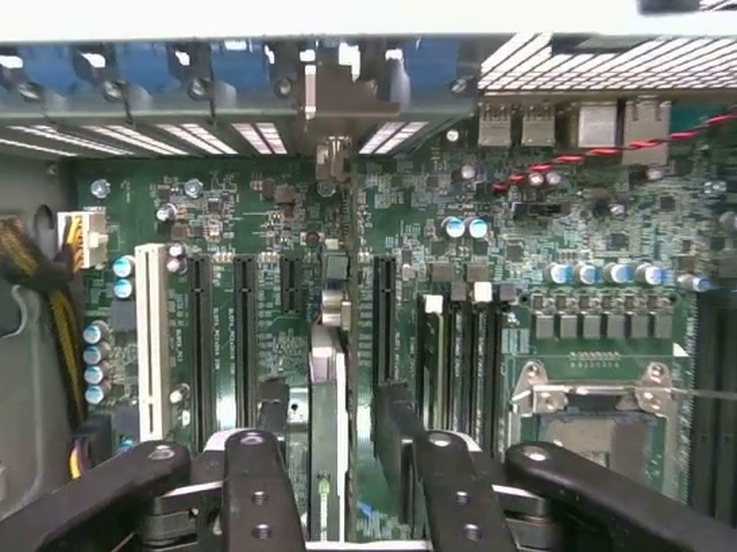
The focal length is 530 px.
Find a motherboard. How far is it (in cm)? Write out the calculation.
Location: (528, 302)
Edge pixels: (89, 366), (695, 298)
Span in pixels = sqrt((695 - 89)^2 + (366 - 298)^2) = 610 px
Actual span ≈ 27.3 cm
Distance from the camera = focal length * actual span / span in pixels = 530 * 27.3 / 610 = 23.7 cm
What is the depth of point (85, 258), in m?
0.21
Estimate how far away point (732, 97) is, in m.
0.20
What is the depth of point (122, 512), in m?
0.10
